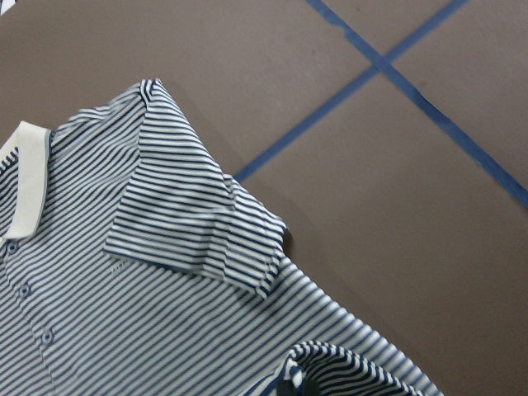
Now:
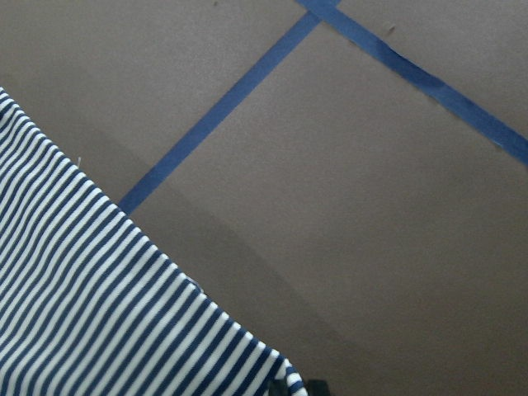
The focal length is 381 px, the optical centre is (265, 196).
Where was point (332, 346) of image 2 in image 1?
[359, 267]
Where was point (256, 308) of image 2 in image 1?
[317, 241]
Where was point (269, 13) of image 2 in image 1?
[347, 62]
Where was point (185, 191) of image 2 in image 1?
[281, 169]
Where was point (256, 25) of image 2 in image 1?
[338, 69]
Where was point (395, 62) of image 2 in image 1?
[423, 104]
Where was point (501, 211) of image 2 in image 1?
[472, 203]
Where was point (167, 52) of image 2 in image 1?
[278, 80]
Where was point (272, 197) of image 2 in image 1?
[335, 179]
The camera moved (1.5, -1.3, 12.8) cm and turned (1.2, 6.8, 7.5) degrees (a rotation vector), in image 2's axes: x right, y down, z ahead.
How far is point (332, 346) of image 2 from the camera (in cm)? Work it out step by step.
Same point in image 1: (359, 267)
Lens distortion: small
Corrected for the turn = (359, 267) rotated by (-1.2, -6.8, -7.5) degrees = (321, 264)
Shift in y = 264 - 346 = -82 px
Pixels from centre = 264 - 196 = 68 px
Depth = (focal length * move down - pixels from centre * move ahead) / shift = (381 * (-1.3) - 68 * 12.8) / (-82) = (-495.3 - 870.4) / (-82) = -1365.7 / (-82) = 16.7 cm
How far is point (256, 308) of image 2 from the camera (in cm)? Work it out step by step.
Same point in image 1: (317, 241)
Lens distortion: small
Corrected for the turn = (317, 241) rotated by (-1.2, -6.8, -7.5) degrees = (278, 244)
Shift in y = 244 - 308 = -64 px
Pixels from centre = 244 - 196 = 48 px
Depth = (focal length * move down - pixels from centre * move ahead) / shift = (381 * (-1.3) - 48 * 12.8) / (-64) = (-495.3 - 614.4) / (-64) = -1109.7 / (-64) = 17.3 cm
